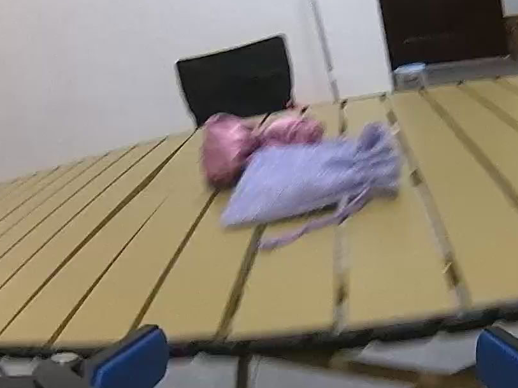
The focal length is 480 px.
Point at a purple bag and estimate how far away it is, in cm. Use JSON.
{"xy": [285, 182], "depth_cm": 33.6}
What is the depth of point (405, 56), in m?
3.865
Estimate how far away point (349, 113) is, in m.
0.623
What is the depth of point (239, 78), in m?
1.368
